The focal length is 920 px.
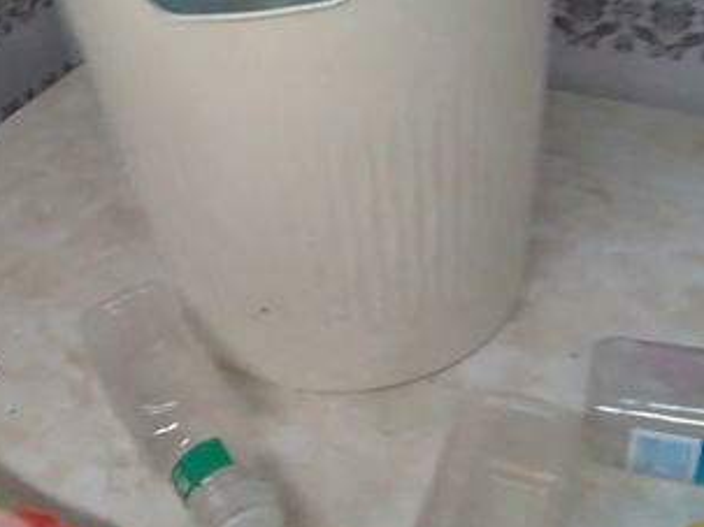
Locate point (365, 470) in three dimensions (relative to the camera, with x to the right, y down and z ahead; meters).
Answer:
(0.006, 0.106, 0.483)

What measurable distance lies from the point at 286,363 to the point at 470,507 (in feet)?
0.472

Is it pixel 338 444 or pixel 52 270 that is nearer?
pixel 338 444

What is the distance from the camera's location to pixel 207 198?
1.424 feet

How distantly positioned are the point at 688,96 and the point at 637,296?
0.212 meters

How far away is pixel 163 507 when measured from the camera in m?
0.474

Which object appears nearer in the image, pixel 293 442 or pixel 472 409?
pixel 472 409

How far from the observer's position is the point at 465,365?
1.745 feet

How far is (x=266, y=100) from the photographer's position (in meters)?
0.380

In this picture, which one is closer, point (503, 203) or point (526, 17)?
point (526, 17)

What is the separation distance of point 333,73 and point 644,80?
1.339 ft

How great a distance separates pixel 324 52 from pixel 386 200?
88mm

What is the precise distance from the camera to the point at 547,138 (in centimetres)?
69.3

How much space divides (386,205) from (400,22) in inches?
3.74

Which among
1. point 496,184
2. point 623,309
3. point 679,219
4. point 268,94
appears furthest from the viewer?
point 679,219

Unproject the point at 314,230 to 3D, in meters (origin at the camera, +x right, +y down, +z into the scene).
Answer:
(-0.018, -0.016, 0.435)

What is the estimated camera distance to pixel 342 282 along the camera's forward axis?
1.510 feet

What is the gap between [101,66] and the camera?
41.3cm

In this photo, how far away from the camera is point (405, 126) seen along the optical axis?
1.313 feet

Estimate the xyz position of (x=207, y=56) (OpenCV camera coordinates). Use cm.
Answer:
(-5.9, -8.5, 36.9)

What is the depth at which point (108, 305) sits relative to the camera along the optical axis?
1.661 feet

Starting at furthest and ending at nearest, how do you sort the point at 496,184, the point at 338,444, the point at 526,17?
the point at 338,444 → the point at 496,184 → the point at 526,17

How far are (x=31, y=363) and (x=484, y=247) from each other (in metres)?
0.290
